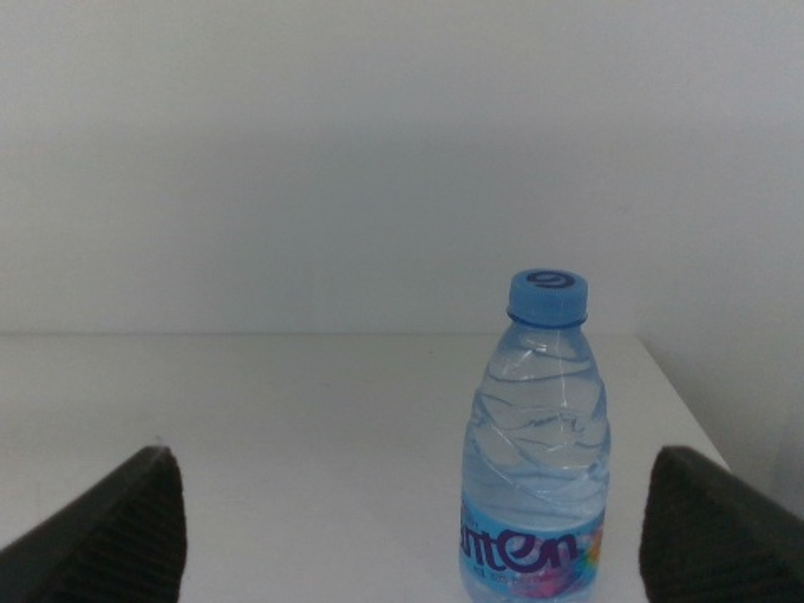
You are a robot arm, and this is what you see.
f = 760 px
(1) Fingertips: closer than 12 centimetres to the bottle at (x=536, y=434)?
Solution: no
